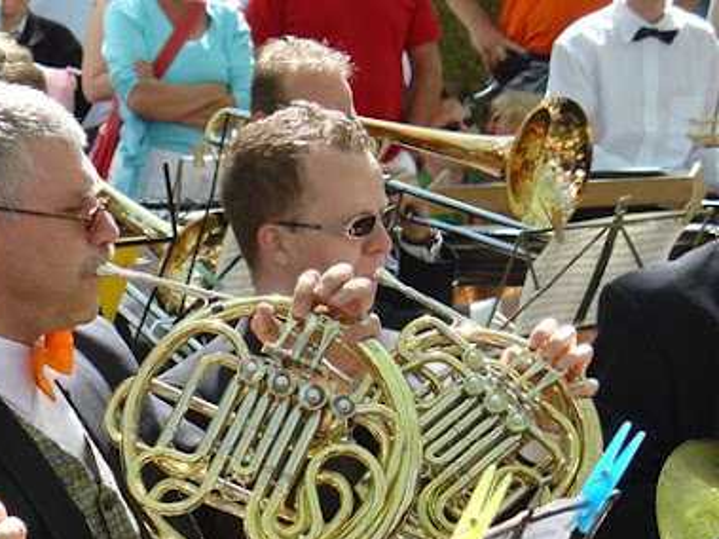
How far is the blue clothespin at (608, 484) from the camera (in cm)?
349.5
